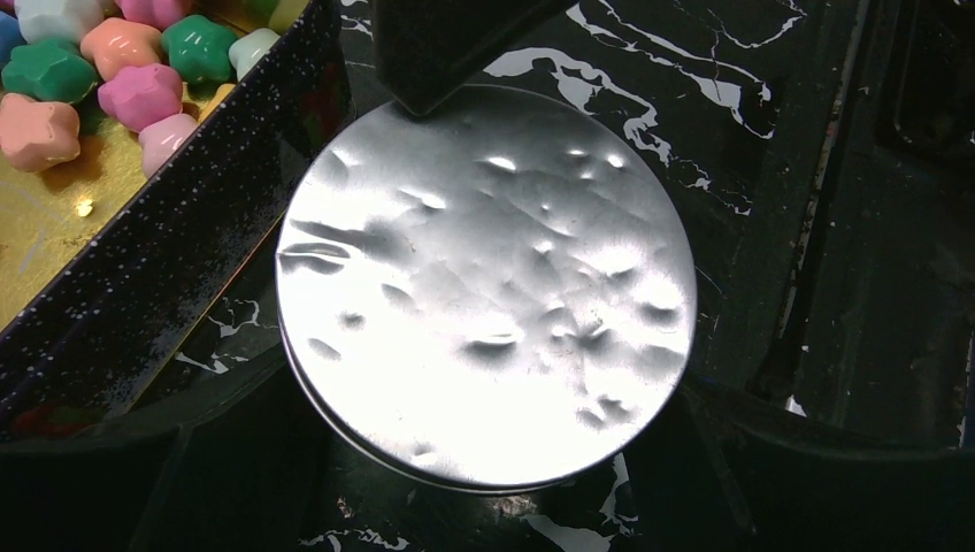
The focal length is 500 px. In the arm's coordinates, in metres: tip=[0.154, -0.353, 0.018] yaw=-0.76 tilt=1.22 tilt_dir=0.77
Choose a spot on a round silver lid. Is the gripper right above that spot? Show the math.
Round silver lid: at (489, 293)
Spot straight below the gripper: (470, 339)
Gap right in the picture ≈ -0.004 m
Gap up in the picture ≈ -0.005 m, after correcting for the viewing angle (in raw pixels, the point is above the landing spot)
Picture right, in the arm's axes = (cos(yaw), sin(yaw)) = (cos(-0.76), sin(-0.76)) = (0.725, -0.689)
Picture up, in the arm's axes = (-sin(yaw), cos(yaw)) = (0.689, 0.725)
Move = gap right · picture right + gap up · picture up = -0.004 · (0.725, -0.689) + (-0.005) · (0.689, 0.725) = (-0.006, -0.001) m
New position = tip + move = (0.154, -0.353) + (-0.006, -0.001) = (0.148, -0.354) m
Distance to move = √((-0.006)² + (-0.001)²) = 0.006 m
Lined up (within 0.02 m)? 0.006 < 0.02, so yes
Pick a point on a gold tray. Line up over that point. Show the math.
Gold tray: at (62, 201)
Spot straight below the gripper: (470, 339)
Gap right in the picture ≈ -0.128 m
Gap up in the picture ≈ 0.040 m
Picture right, in the arm's axes = (cos(yaw), sin(yaw)) = (cos(-0.76), sin(-0.76)) = (0.725, -0.689)
Picture up, in the arm's axes = (-sin(yaw), cos(yaw)) = (0.689, 0.725)
Move = gap right · picture right + gap up · picture up = -0.128 · (0.725, -0.689) + 0.040 · (0.689, 0.725) = (-0.065, 0.117) m
New position = tip + move = (0.154, -0.353) + (-0.065, 0.117) = (0.089, -0.236) m
Distance to move = √((-0.065)² + 0.117²) = 0.134 m
Lined up before the move (within 0.02 m)? 0.134 ≥ 0.02, so no
